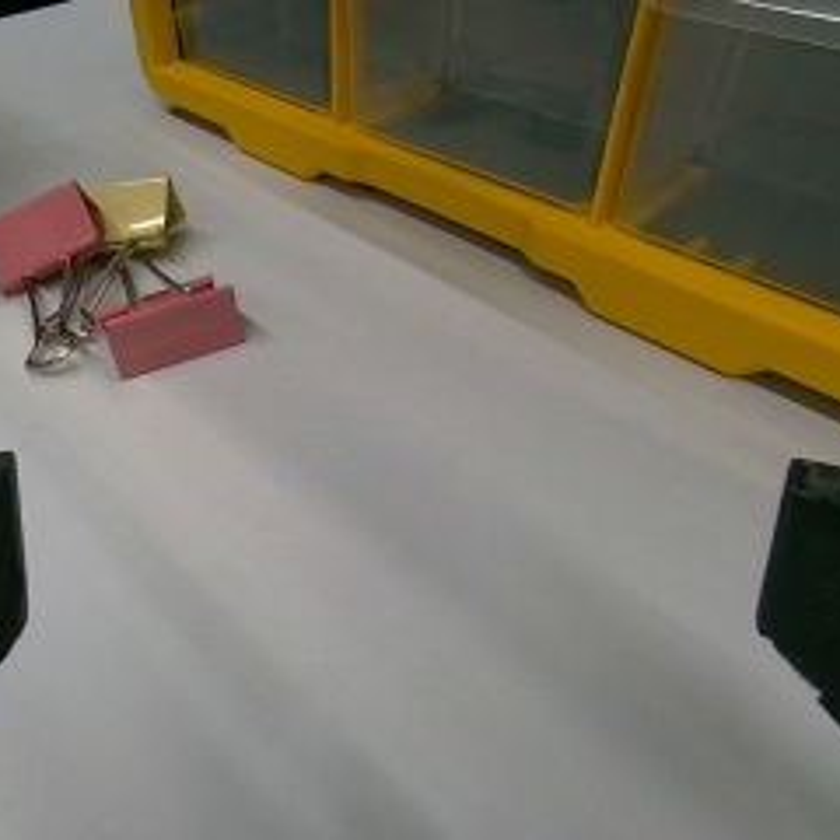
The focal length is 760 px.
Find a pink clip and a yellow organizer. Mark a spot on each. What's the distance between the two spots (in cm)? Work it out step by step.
Pink clip: at (40, 236), depth ≈ 27.1 cm
Yellow organizer: at (771, 166), depth ≈ 20.2 cm
Gap in the image plane ≈ 22.0 cm
Depth gap = 27.1 - 20.2 = 6.9 cm
Straight-line distance = √(gap in the image plane² + depth gap²) = √(22.0² + 6.9²) = 23.1 cm
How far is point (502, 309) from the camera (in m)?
0.257
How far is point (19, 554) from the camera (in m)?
0.087
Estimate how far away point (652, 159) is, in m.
0.224
